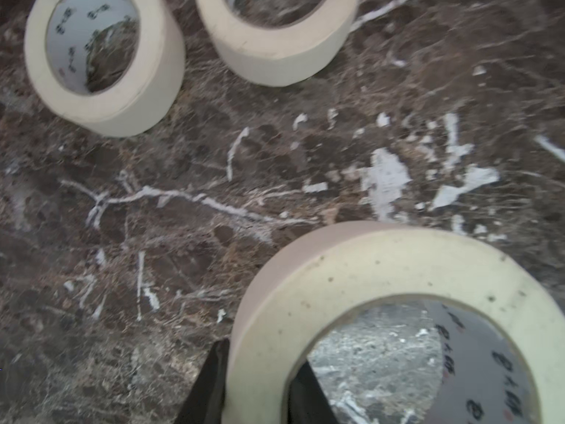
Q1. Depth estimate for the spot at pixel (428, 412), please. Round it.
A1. 0.11 m.

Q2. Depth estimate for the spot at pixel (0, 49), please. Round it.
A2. 0.21 m.

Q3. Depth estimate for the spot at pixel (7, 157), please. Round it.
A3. 0.21 m.

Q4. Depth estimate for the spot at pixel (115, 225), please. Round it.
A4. 0.20 m.

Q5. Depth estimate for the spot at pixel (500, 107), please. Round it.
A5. 0.19 m.

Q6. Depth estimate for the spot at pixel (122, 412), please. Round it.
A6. 0.20 m.

